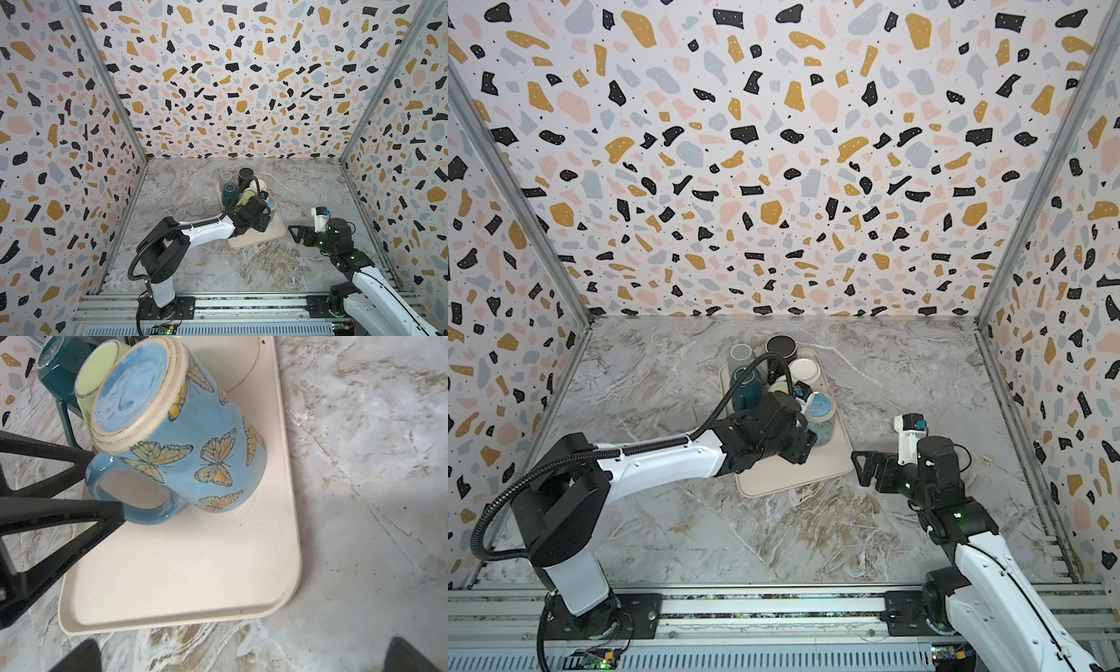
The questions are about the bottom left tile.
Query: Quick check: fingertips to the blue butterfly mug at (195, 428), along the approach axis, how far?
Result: Around 0.115 meters.
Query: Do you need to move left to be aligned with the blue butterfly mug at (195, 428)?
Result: Yes.
